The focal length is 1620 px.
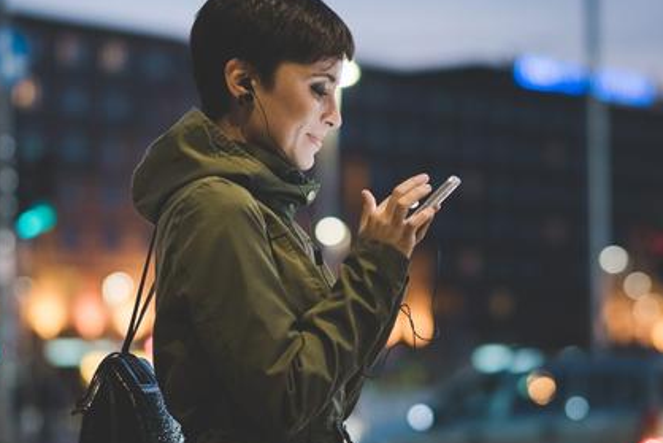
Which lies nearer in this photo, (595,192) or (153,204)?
(153,204)

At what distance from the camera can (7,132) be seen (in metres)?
20.1

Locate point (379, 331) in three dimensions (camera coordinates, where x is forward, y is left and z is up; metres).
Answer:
(2.40, -0.07, -0.16)

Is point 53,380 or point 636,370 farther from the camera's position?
point 53,380

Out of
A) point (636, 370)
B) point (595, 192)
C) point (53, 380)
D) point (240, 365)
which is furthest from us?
point (53, 380)

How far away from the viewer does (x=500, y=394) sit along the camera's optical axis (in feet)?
61.9

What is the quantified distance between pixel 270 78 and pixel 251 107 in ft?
0.19

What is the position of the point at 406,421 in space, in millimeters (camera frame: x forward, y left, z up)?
(19860, -921, -2444)

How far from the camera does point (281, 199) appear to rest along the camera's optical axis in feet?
8.30

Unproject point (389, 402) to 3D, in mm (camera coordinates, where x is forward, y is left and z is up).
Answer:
(57235, -2040, -6370)

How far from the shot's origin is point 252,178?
2475mm

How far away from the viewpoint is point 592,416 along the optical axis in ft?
58.6

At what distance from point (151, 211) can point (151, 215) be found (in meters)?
0.03

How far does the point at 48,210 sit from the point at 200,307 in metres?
16.9

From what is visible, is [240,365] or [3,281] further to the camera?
[3,281]

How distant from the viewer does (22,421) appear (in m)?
43.4

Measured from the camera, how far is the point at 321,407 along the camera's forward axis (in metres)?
2.34

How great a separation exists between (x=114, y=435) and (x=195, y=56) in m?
0.64

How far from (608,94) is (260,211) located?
64.0 m

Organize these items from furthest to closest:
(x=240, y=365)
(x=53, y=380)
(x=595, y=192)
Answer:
(x=53, y=380) → (x=595, y=192) → (x=240, y=365)

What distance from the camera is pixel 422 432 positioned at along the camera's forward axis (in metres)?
19.5

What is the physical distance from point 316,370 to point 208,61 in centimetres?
61

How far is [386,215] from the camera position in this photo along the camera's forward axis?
2428 millimetres
